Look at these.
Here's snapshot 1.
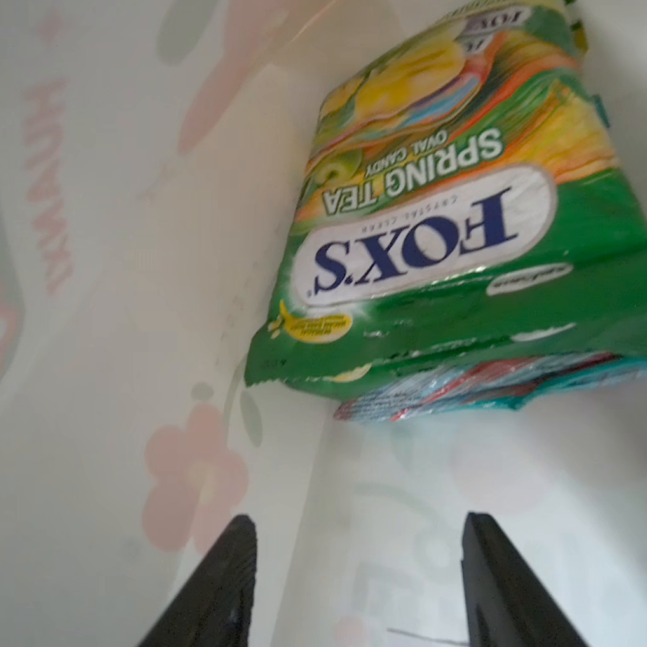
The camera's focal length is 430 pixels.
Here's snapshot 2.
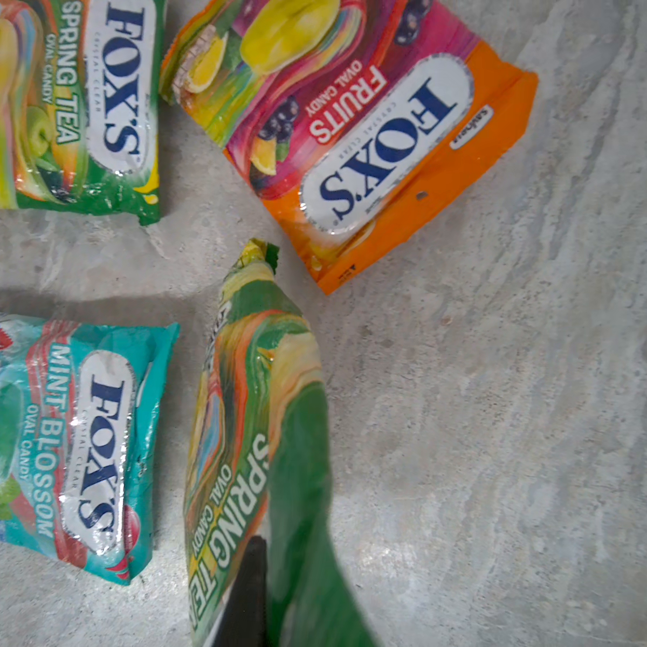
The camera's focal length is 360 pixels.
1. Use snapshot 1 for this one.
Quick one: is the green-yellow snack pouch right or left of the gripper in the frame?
right
